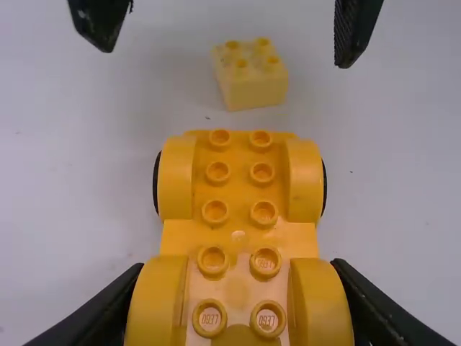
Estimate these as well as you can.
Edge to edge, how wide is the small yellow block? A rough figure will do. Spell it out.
four centimetres
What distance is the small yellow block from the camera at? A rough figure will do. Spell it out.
fourteen centimetres
